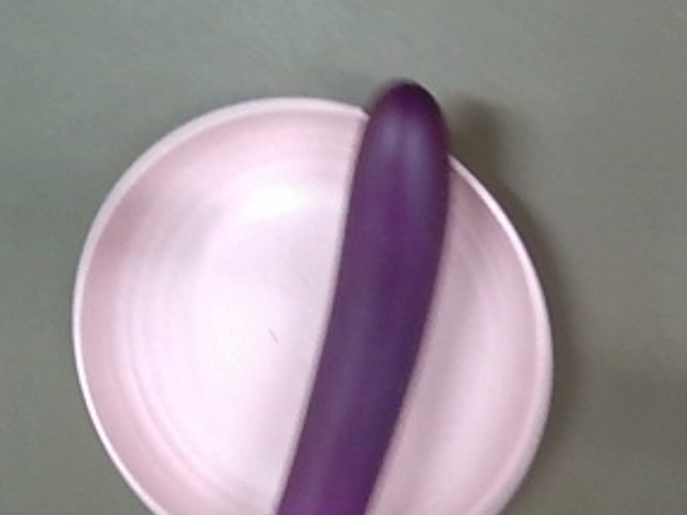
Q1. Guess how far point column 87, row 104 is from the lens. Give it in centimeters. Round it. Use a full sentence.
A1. The range from the camera to point column 87, row 104 is 42 centimeters.

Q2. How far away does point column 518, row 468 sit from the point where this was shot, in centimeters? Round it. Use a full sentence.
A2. The distance between the camera and point column 518, row 468 comes out to 36 centimeters.

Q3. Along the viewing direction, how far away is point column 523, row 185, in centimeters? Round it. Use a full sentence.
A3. Point column 523, row 185 has a depth from the camera of 37 centimeters.

